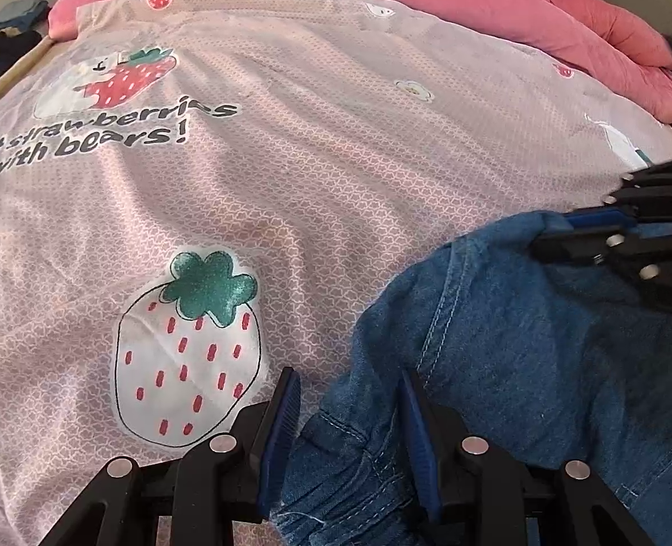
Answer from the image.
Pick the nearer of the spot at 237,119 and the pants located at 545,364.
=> the pants located at 545,364
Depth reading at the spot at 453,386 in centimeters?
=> 10.8 cm
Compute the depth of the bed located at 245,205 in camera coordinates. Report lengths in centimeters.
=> 14.9 cm
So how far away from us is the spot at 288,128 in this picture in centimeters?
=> 19.3 cm
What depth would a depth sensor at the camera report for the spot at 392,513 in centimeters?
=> 7.9 cm
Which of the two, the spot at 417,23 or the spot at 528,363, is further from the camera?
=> the spot at 417,23
